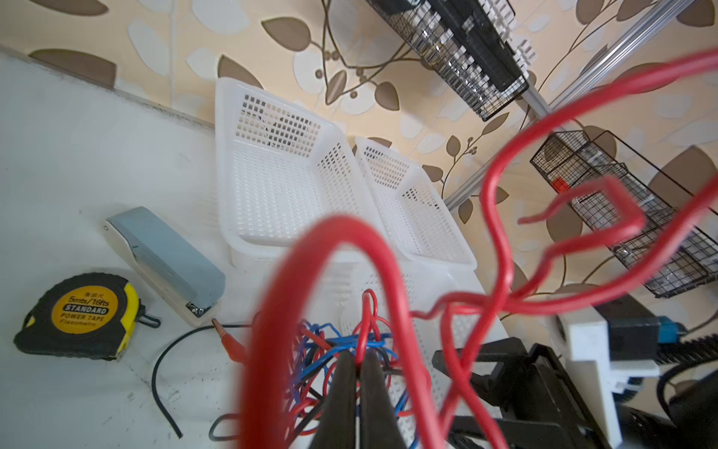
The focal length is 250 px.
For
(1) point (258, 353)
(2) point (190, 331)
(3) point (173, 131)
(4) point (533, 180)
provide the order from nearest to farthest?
1. (1) point (258, 353)
2. (2) point (190, 331)
3. (3) point (173, 131)
4. (4) point (533, 180)

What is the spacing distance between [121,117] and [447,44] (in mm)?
525

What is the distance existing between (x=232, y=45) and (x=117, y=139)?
234mm

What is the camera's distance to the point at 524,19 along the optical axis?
535mm

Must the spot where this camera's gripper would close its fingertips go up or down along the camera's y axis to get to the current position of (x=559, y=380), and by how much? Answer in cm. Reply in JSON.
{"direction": "down", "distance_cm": 6.7}

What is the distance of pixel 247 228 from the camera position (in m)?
0.407

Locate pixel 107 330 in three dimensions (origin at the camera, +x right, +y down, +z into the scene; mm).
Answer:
(-229, 90, 228)

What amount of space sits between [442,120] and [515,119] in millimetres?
251

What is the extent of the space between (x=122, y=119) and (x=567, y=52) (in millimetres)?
955

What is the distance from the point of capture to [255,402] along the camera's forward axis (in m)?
0.062

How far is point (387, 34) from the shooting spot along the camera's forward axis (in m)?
0.494

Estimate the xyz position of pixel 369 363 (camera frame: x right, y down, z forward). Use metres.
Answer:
(0.004, 0.044, 0.085)

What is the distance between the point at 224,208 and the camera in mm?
286

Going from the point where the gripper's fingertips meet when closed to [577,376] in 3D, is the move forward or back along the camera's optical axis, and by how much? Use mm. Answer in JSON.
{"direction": "forward", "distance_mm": 93}

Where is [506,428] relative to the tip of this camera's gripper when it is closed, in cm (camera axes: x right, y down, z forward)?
(10.2, 7.9, 7.7)

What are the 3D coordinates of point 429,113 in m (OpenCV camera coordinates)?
(0.186, -0.269, 0.655)

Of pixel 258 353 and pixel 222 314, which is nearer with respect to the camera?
pixel 258 353

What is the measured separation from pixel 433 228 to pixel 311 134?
0.382 metres

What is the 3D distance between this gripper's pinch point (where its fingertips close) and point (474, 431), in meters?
0.142

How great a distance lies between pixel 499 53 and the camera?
39.9 cm

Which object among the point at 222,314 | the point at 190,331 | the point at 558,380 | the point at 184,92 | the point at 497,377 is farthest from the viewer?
the point at 184,92

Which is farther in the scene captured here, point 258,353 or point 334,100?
point 334,100

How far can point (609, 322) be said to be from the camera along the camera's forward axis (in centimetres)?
14.7

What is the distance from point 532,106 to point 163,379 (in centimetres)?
92.8

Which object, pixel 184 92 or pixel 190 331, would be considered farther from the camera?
pixel 184 92

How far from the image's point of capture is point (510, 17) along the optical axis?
366mm

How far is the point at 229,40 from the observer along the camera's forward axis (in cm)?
43.7
